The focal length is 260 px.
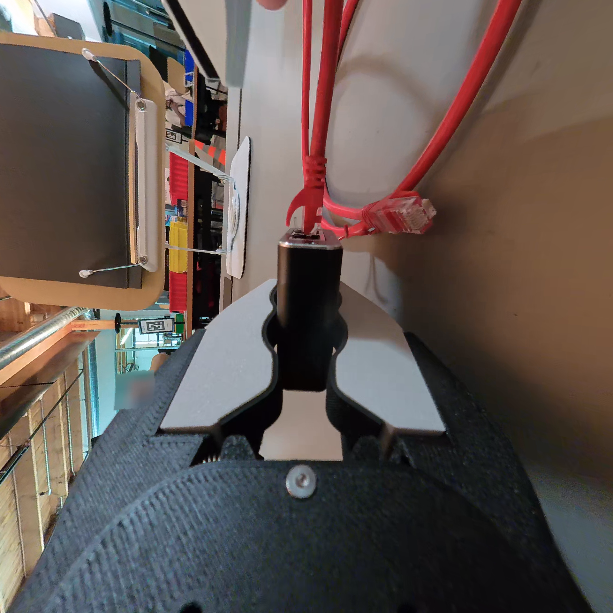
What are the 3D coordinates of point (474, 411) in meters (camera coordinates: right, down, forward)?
(0.044, 0.027, 0.067)

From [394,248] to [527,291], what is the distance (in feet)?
0.198

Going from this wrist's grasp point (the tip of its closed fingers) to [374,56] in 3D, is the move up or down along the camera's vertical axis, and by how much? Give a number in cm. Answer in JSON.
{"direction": "up", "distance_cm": 13.0}

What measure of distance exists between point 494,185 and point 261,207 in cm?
29.4

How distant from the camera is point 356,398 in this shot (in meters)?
0.070

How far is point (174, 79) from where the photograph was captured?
352.5 centimetres

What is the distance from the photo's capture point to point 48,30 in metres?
4.311

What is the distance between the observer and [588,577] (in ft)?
0.219

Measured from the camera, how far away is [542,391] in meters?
0.076

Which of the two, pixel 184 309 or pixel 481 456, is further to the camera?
pixel 184 309

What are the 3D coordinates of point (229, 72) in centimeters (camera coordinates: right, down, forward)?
(-2.3, -7.1, 7.8)

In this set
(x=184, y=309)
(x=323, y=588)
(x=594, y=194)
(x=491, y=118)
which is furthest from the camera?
(x=184, y=309)

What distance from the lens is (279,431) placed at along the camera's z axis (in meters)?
0.271

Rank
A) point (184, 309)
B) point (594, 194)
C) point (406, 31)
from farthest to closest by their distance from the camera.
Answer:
point (184, 309) > point (406, 31) > point (594, 194)

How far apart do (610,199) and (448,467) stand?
7.7cm

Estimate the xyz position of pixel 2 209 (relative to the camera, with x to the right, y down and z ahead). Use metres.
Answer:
(-0.413, -0.132, 0.350)

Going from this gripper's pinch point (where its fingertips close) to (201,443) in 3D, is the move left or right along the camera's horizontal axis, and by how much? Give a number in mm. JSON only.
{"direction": "left", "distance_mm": 23}

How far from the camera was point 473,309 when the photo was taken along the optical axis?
94mm

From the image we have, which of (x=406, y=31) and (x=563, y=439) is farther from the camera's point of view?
(x=406, y=31)

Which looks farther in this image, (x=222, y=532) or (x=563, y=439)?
(x=563, y=439)

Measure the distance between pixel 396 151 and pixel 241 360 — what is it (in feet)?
0.409

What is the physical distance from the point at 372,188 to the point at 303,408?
17.6 cm

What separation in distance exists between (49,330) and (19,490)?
318.7 centimetres

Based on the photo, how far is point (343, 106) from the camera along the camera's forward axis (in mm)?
172

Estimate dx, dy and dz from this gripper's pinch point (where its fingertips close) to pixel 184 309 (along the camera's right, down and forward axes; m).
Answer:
(-0.816, 0.030, 1.582)

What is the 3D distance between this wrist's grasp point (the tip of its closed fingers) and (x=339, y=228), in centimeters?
5.1

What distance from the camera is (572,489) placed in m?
0.070
